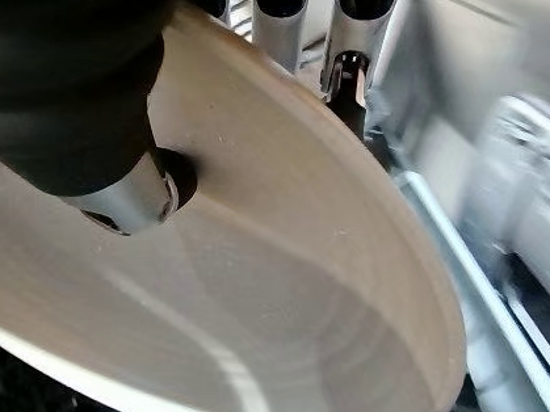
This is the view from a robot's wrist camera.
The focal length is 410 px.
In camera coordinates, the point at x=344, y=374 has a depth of 14.5cm.
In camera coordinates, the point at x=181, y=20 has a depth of 6.4cm.
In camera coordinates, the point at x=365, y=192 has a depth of 8.1cm.
